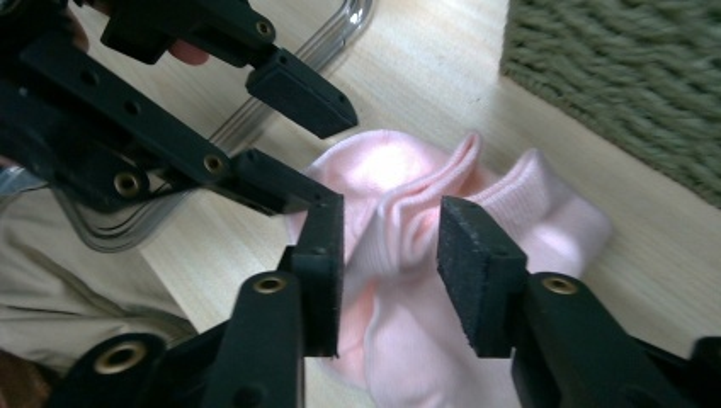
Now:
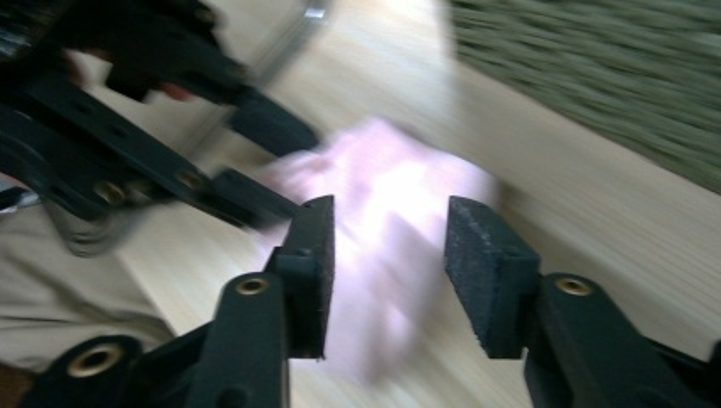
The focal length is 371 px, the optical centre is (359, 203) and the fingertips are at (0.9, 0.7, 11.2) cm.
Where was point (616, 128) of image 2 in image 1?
[669, 162]
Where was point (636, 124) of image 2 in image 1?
[693, 163]
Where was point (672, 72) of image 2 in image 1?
out of view
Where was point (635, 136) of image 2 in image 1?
[688, 173]
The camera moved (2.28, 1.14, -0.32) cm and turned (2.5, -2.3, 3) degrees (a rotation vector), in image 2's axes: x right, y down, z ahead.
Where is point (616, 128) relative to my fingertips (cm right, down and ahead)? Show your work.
In image 1: (669, 162)
Lens distortion: small
Without the rotation = (669, 162) rotated by (-2.5, 2.3, -3) degrees = (691, 160)
Parallax in x = 691 − 616 = 75 px
Pixels from centre = 691 − 359 = 332 px
Depth = (focal length × move right − pixels from centre × move ahead) / parallax = (371 × 2.28 − 332 × (-0.32)) / 75 = (845.88 − (-106.24)) / 75 = 952.12 / 75 = 12.7 cm
Right of the camera = (x − centre x) × depth / focal length = (616 − 359) × 12.7 / 371 = 8.8 cm
Down from the camera = (y − centre y) × depth / focal length = (128 − 203) × 12.7 / 371 = -2.6 cm
Offset = (right, down, depth) − fingertips = (8.8, -2.6, 12.7) − (0.9, 0.7, 11.2) = (7.9, -3.3, 1.5) cm
Is that point where the fingertips would close? no
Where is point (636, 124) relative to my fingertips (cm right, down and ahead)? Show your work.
In image 1: (693, 163)
Lens distortion: small
Without the rotation = (693, 163) rotated by (-2.5, 2.3, -3) degrees = (717, 160)
Parallax in x = 717 − 636 = 81 px
Pixels from centre = 717 − 359 = 358 px
Depth = (focal length × move right − pixels from centre × move ahead) / parallax = (371 × 2.28 − 358 × (-0.32)) / 81 = (845.88 − (-114.56)) / 81 = 960.44 / 81 = 11.9 cm
Right of the camera = (x − centre x) × depth / focal length = (636 − 359) × 11.9 / 371 = 8.9 cm
Down from the camera = (y − centre y) × depth / focal length = (124 − 203) × 11.9 / 371 = -2.5 cm
Offset = (right, down, depth) − fingertips = (8.9, -2.5, 11.9) − (0.9, 0.7, 11.2) = (8.0, -3.2, 0.7) cm
Is that point where the fingertips would close? no
